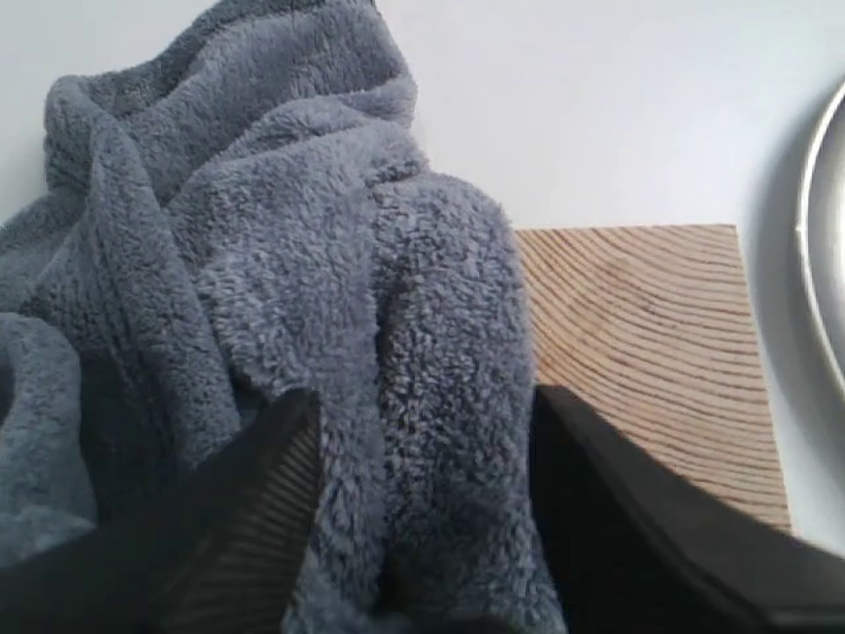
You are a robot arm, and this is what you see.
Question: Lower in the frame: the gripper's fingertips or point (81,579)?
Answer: Point (81,579).

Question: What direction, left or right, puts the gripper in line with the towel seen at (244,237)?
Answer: Left.

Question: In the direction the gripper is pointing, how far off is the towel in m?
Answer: About 0.057m.

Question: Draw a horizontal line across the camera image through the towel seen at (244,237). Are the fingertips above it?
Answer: No.

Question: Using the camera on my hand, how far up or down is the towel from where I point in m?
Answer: Up: 0.026m.

